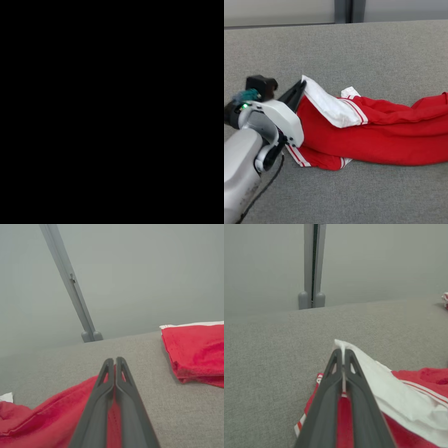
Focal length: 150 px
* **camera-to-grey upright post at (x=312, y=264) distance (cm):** 55.2
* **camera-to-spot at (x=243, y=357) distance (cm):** 22.1
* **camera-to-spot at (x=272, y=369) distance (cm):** 20.9
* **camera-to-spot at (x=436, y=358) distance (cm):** 25.6
